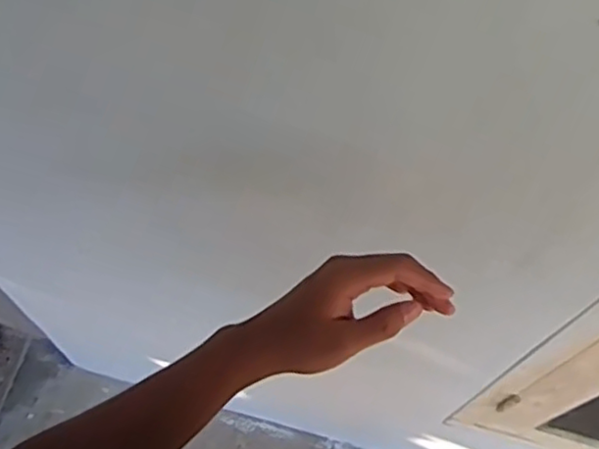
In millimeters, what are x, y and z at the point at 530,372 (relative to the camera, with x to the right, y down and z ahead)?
(306, 196, 939)

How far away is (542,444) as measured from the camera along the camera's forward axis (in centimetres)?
122.4

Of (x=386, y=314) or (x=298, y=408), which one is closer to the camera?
(x=386, y=314)

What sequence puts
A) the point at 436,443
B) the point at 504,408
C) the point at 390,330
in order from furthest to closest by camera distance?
the point at 436,443
the point at 504,408
the point at 390,330

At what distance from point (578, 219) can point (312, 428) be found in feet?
4.078

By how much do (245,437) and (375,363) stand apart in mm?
367

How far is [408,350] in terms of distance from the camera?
170.9 cm

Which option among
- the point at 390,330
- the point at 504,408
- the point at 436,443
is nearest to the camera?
the point at 390,330

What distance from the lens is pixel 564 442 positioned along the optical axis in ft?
3.978

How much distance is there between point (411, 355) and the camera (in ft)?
5.605

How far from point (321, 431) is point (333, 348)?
126.7 cm

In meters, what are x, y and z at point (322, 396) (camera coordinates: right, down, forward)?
(0.055, 0.420, 1.708)

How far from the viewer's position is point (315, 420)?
1.707 m

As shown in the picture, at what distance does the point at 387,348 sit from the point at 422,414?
17.3 cm

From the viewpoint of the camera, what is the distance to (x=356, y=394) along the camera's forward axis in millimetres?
1704

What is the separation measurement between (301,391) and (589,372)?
93.4 cm

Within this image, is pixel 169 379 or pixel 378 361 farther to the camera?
pixel 378 361

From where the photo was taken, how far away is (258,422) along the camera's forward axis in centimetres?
171.3

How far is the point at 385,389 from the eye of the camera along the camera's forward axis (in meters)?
1.703

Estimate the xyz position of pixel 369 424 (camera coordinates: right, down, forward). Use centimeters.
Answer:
(16.8, 48.5, 169.5)

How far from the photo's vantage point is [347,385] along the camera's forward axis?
1.707 meters

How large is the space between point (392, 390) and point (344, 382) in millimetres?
117
